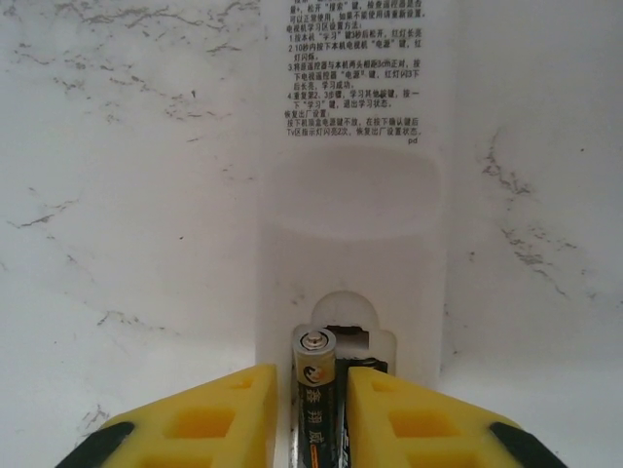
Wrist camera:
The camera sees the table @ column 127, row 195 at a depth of 0.121 m.
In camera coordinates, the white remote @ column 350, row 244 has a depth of 0.092 m.
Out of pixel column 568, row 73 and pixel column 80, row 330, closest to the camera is pixel column 568, row 73.
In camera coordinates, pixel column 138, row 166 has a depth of 0.119 m.
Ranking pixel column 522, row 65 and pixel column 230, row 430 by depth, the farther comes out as pixel column 522, row 65.
